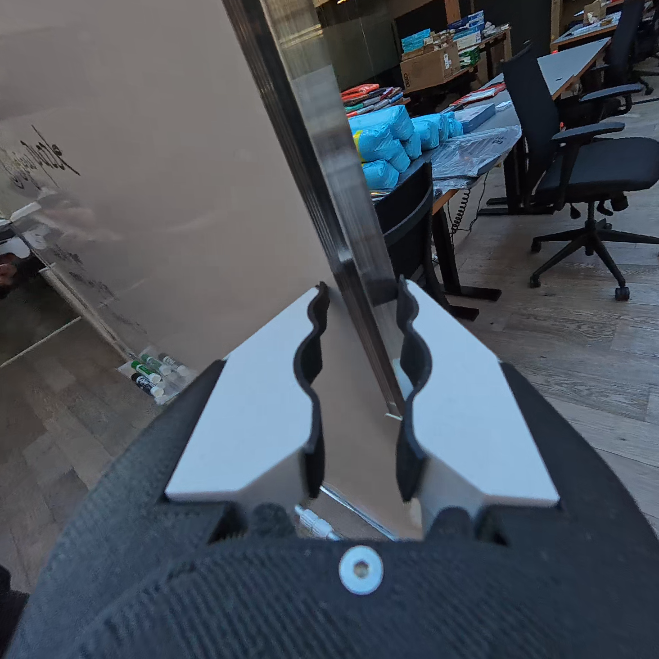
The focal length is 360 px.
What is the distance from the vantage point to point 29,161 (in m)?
0.321

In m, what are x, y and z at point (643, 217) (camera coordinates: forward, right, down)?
(2.001, 1.932, -0.689)

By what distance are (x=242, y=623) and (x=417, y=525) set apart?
10.38 inches

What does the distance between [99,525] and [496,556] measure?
0.202ft

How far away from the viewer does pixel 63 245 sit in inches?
17.97

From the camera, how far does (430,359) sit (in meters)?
0.092

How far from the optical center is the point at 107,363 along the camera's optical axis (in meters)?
3.187

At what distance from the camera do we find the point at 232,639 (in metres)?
0.046

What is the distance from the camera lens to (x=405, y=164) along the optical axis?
138.7cm

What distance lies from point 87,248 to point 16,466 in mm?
2851

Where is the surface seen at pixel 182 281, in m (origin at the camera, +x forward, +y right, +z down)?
(0.260, -0.098, -0.034)

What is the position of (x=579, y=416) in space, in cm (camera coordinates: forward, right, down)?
(127.6, 94.9, 32.0)

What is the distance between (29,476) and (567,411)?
289.9 centimetres

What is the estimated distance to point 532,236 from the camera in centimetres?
228.8

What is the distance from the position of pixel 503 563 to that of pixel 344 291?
0.328 feet

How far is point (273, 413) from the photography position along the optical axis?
0.080 meters

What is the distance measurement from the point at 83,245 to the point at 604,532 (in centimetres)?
45.3

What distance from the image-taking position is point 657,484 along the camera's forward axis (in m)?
1.021
